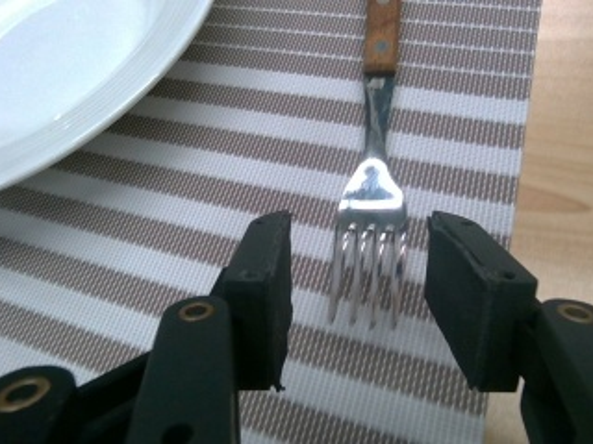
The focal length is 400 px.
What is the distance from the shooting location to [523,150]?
140mm

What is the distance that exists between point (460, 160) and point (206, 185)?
9.8 cm

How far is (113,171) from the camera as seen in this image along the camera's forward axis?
0.575 feet

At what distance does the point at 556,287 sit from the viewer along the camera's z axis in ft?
0.391

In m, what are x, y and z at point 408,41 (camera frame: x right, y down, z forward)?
(0.049, -0.079, 0.172)

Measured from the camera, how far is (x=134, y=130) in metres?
0.183

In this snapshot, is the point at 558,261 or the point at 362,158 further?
the point at 362,158

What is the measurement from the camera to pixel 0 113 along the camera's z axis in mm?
196

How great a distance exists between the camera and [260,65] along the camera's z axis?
7.24 inches

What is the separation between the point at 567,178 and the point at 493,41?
0.069 meters

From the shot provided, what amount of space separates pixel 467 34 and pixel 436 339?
130 millimetres

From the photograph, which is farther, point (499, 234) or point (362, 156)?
point (362, 156)

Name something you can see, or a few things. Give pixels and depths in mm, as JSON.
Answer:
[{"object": "fork", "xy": [369, 185], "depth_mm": 145}, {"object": "striped placemat", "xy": [453, 121], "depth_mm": 151}, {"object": "white plate", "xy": [47, 84], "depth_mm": 199}]

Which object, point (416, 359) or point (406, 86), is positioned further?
point (406, 86)

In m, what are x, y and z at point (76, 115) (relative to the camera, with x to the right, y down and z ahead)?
(-0.081, -0.040, 0.155)

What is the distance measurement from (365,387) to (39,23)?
24.0 cm

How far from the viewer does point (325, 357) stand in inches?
4.95

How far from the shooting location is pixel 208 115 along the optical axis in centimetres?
17.8
